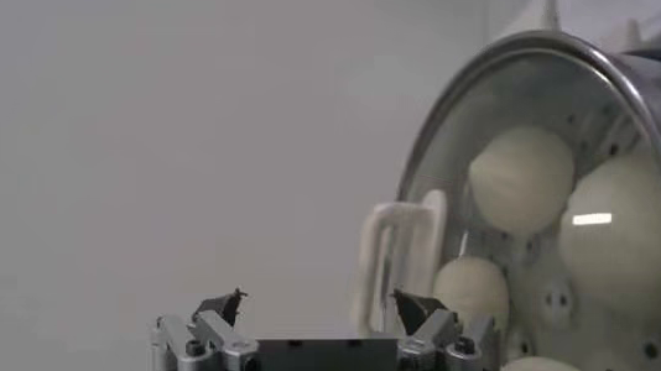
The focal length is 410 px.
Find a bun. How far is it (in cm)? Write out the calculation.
Pixel: (520, 178)
Opposite edges: (486, 219), (561, 138)
Apparent span = √((561 - 486)² + (219 - 138)²) = 110 px
True span ≈ 6.9 cm
Depth = focal length · true span / apparent span = 410 · 6.9 / 110 = 25.7 cm
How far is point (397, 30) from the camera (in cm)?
67.6
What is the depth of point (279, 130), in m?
0.619
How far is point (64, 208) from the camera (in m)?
0.541
